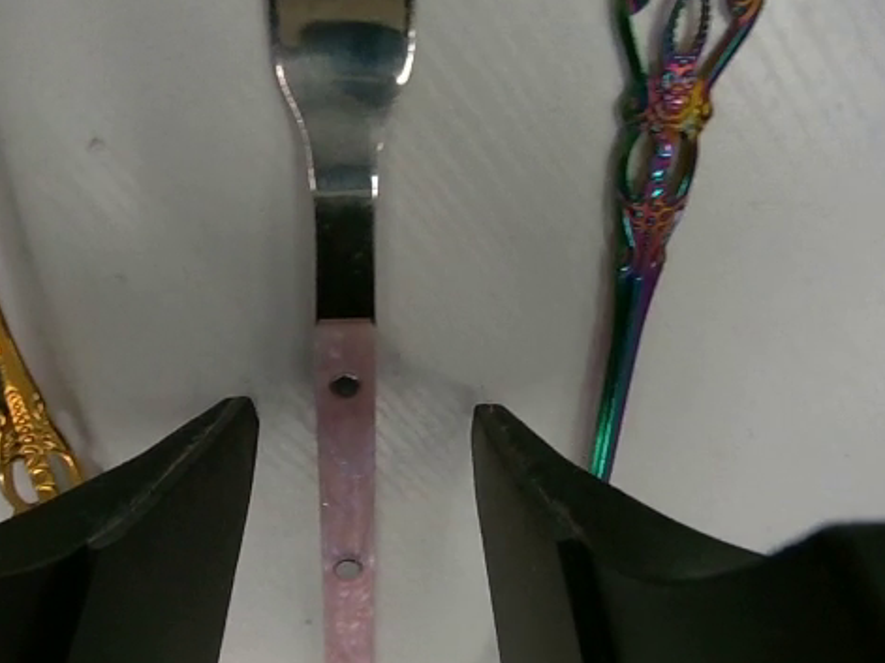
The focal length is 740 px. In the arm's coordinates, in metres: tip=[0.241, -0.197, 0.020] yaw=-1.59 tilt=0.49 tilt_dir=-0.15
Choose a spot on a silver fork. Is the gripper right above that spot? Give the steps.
Silver fork: at (344, 32)
Where the gripper would land: (365, 418)
Error right in the image ≈ -0.003 m
Error up in the image ≈ 0.073 m
Image right, in the arm's axes = (cos(yaw), sin(yaw)) = (cos(-1.59), sin(-1.59)) = (-0.019, -1.000)
Image up, in the arm's axes = (-sin(yaw), cos(yaw)) = (1.000, -0.019)
Move = error right * image right + error up * image up = -0.003 * (-0.019, -1.000) + 0.073 * (1.000, -0.019) = (0.073, 0.002) m
New position = tip + move = (0.241, -0.197) + (0.073, 0.002) = (0.314, -0.195) m
Distance to move = sqrt(0.073^2 + 0.002^2) = 0.073 m
Lined up (within 0.02 m)? 0.073 >= 0.02, so no
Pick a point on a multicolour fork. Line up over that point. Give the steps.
Multicolour fork: at (666, 106)
Where the gripper would land: (365, 418)
Error right in the image ≈ 0.052 m
Error up in the image ≈ 0.061 m
Image right, in the arm's axes = (cos(yaw), sin(yaw)) = (cos(-1.59), sin(-1.59)) = (-0.019, -1.000)
Image up, in the arm's axes = (-sin(yaw), cos(yaw)) = (1.000, -0.019)
Move = error right * image right + error up * image up = 0.052 * (-0.019, -1.000) + 0.061 * (1.000, -0.019) = (0.060, -0.053) m
New position = tip + move = (0.241, -0.197) + (0.060, -0.053) = (0.301, -0.250) m
Distance to move = sqrt(0.060^2 + (-0.053)^2) = 0.080 m
Lined up before the move (within 0.02 m)? 0.080 >= 0.02, so no
